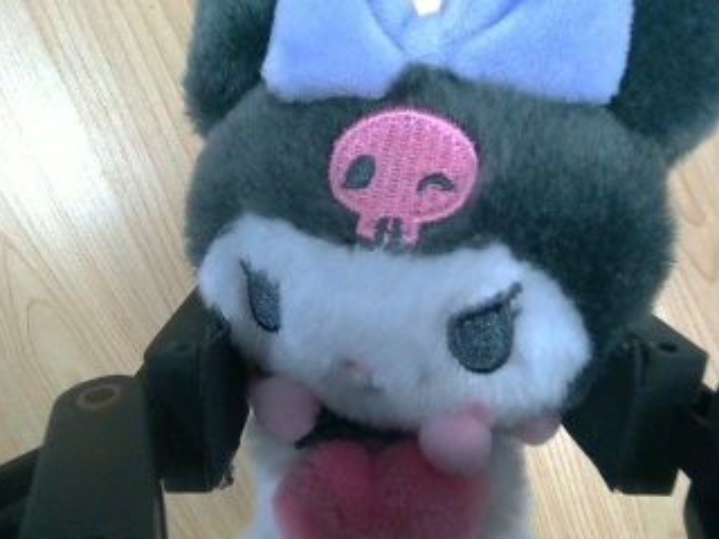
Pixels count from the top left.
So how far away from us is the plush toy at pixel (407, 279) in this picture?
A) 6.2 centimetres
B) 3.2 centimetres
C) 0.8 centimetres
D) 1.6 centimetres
A

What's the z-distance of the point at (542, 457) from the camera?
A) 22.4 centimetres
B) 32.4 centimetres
A

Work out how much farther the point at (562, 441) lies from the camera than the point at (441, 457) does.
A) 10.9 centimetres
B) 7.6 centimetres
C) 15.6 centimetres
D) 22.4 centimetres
C

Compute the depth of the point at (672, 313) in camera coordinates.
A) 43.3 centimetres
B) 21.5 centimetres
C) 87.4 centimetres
B

